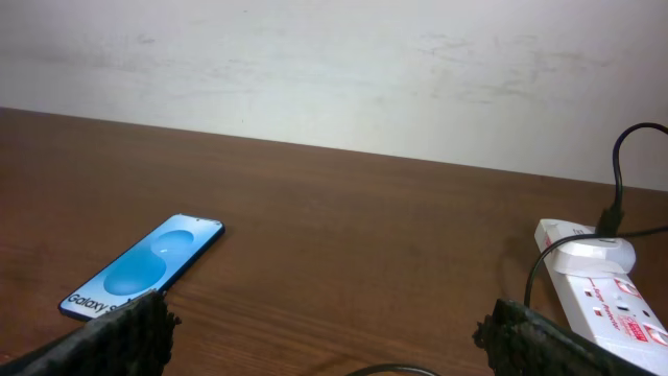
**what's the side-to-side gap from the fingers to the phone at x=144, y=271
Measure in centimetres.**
To line the gripper up with the phone at x=144, y=271, it needs to move 18.7 cm left.

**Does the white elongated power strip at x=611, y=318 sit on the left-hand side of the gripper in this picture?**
No

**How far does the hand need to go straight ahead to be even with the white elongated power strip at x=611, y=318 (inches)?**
The forward offset of the white elongated power strip at x=611, y=318 from the gripper's fingertips along the gripper's pointing direction is 5.4 in.

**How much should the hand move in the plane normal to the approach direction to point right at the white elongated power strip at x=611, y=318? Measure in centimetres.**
The sideways and vertical offset from the gripper's axis to the white elongated power strip at x=611, y=318 is 23.0 cm right and 14.2 cm down.

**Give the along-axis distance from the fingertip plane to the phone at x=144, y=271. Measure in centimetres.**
Along where the gripper points, the separation between its tips and the phone at x=144, y=271 is 19.7 cm.

